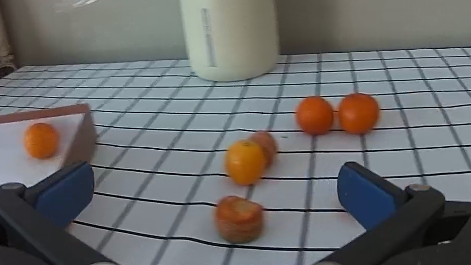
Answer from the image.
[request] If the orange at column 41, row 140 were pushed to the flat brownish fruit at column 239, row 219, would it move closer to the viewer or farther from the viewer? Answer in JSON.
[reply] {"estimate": "closer"}
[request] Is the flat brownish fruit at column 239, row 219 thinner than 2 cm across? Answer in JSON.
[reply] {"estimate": false}
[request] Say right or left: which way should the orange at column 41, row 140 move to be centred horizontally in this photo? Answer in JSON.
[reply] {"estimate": "right"}
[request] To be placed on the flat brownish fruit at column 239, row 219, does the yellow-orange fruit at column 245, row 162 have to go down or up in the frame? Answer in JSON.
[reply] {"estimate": "down"}
